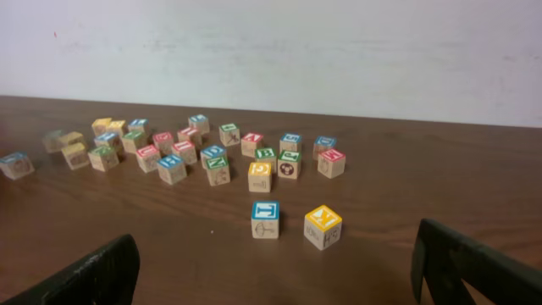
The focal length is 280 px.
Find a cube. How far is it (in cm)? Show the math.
Position in the image: (323, 220)
Endpoints: (308, 212), (337, 241)
Apparent size = √((337 − 308)² + (241 − 212)²) = 41 px
True size ≈ 4.5 cm
Depth = focal length × true size / apparent size = 280 × 4.5 / 41 = 30.7 cm
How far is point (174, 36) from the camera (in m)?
0.602
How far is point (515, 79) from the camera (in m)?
0.504
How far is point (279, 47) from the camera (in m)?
0.567
